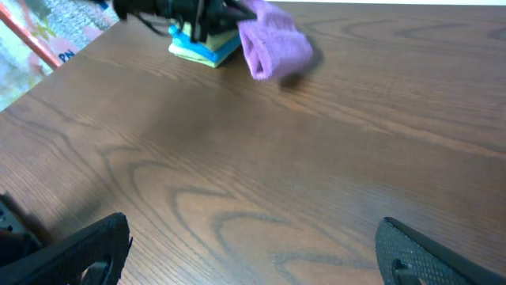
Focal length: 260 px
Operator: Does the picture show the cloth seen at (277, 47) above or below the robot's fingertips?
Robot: Above
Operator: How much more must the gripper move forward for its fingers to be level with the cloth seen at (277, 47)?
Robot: 359 millimeters
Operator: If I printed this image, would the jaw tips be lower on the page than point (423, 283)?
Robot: No
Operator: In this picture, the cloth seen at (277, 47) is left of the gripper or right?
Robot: Right
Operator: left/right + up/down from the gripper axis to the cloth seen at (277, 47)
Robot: Right 39 millimeters and up 39 millimeters
